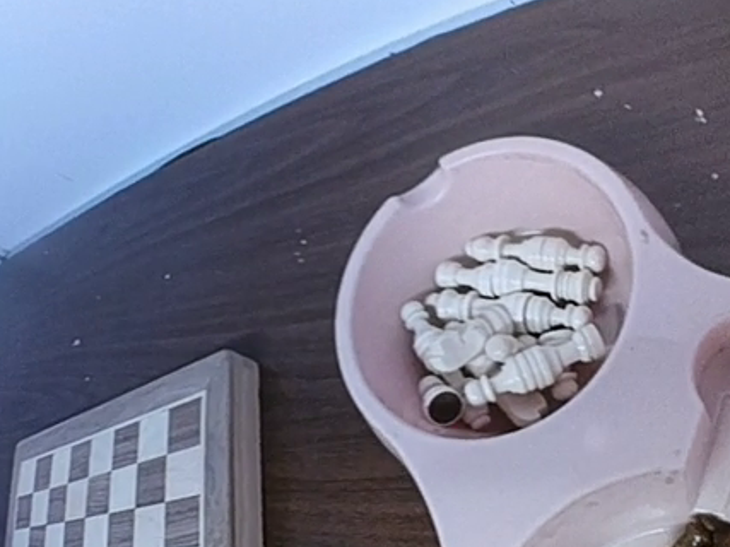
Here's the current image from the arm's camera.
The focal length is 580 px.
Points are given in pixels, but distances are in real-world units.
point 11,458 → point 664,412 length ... 58.0 centimetres
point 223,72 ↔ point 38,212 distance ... 40.3 centimetres
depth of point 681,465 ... 15.1 centimetres
